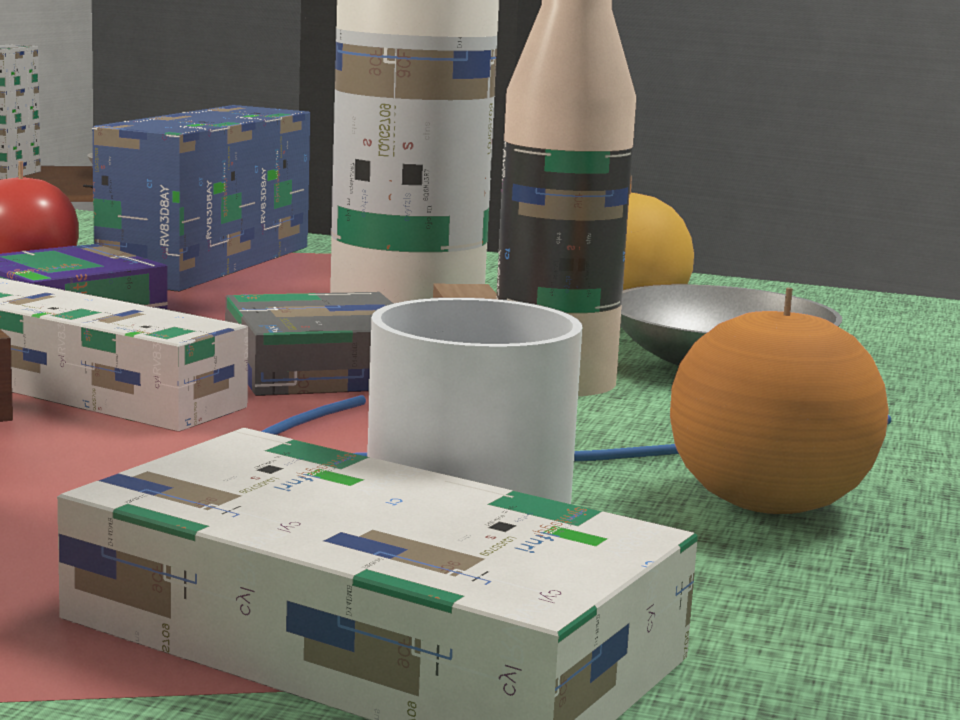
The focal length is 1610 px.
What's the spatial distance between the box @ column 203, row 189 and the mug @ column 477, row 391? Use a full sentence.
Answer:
A straight line from the box @ column 203, row 189 to the mug @ column 477, row 391 would be 474 mm long.
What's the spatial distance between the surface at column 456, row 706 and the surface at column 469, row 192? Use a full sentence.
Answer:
A straight line from the surface at column 456, row 706 to the surface at column 469, row 192 would be 496 mm long.
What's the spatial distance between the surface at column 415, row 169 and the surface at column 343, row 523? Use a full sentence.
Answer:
A straight line from the surface at column 415, row 169 to the surface at column 343, row 523 would be 424 mm long.
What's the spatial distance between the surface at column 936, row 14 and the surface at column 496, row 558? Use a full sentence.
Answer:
A straight line from the surface at column 936, row 14 to the surface at column 496, row 558 would be 2801 mm long.
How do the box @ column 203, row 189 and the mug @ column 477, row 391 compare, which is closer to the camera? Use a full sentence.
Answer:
Between the box @ column 203, row 189 and the mug @ column 477, row 391, the one closer to the camera is the mug.
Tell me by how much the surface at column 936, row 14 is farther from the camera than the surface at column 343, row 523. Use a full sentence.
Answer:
The camera's distance to the surface at column 936, row 14 is greater than its distance to the surface at column 343, row 523 by 2554 mm.
